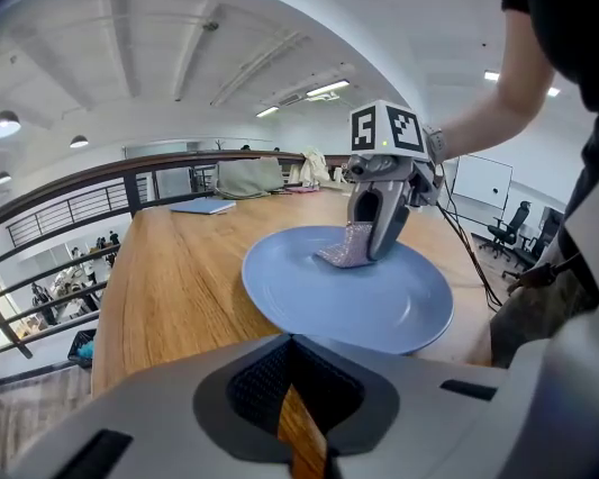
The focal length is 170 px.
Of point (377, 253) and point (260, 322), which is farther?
point (377, 253)

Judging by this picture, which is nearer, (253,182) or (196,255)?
(196,255)

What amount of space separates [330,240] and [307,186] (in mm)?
1018

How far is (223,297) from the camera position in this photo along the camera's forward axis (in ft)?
0.572

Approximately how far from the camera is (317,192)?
0.991 m

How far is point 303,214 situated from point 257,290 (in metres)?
0.373

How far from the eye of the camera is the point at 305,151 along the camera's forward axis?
1.203m

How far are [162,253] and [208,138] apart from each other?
593.8 centimetres

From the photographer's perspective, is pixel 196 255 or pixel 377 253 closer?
pixel 377 253

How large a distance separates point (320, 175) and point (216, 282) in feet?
3.921

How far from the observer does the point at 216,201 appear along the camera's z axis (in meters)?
0.591

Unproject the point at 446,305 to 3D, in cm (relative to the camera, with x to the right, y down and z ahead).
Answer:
(15.4, 6.5, 13.6)

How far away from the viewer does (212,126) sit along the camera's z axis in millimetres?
4441

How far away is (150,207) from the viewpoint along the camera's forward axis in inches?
26.45

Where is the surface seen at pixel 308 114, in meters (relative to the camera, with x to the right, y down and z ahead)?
(0.303, -3.934, 4.669)

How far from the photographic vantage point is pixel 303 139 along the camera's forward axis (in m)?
5.019

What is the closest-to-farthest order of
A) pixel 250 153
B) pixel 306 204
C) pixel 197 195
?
pixel 306 204
pixel 197 195
pixel 250 153

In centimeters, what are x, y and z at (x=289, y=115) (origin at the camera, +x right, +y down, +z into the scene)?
(-30.6, -414.4, 496.4)

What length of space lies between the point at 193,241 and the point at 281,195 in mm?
586

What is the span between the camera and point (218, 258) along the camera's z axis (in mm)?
251

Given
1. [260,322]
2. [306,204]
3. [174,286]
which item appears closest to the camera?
[260,322]

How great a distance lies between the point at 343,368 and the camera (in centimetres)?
6.2

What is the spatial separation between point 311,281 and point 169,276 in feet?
0.650
